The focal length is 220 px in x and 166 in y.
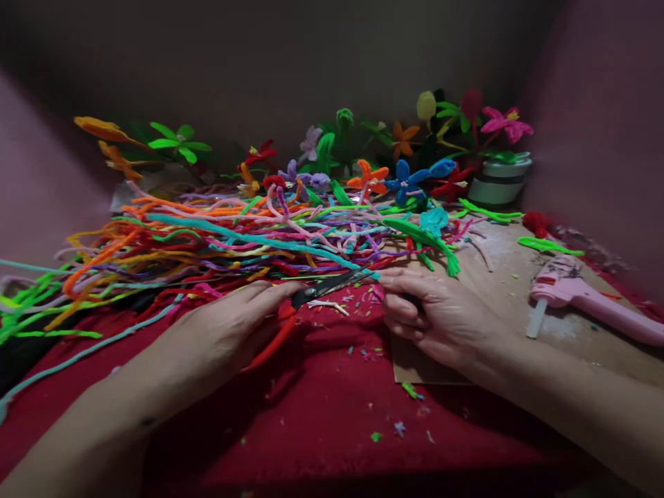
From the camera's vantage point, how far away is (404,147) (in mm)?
406

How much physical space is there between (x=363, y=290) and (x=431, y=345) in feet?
0.390

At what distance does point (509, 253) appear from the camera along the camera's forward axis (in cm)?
28.4

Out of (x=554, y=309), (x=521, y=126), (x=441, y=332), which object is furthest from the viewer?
(x=521, y=126)

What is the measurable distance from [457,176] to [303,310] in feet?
1.218

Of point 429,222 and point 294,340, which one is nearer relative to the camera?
point 294,340

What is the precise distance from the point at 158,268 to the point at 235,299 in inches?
8.25

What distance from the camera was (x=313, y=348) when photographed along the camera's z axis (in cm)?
22.3

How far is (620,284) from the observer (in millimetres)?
229

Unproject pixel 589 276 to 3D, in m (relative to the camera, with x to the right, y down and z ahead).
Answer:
(0.310, 0.044, 0.240)

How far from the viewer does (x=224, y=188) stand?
1.614ft

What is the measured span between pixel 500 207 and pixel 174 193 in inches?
25.15

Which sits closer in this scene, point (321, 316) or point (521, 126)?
point (321, 316)

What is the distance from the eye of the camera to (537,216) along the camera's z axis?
0.312 meters

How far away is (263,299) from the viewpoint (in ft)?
0.579

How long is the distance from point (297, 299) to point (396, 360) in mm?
120

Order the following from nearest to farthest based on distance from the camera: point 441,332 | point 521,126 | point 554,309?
1. point 441,332
2. point 554,309
3. point 521,126

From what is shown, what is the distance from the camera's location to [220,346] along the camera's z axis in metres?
0.146

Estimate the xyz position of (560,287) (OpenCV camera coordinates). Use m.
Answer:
(0.233, 0.053, 0.206)

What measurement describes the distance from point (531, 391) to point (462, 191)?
0.390 metres

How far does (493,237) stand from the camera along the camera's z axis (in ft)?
1.031

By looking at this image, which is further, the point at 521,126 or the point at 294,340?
the point at 521,126

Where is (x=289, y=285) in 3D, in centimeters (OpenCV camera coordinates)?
(-3.7, 4.2, 19.6)
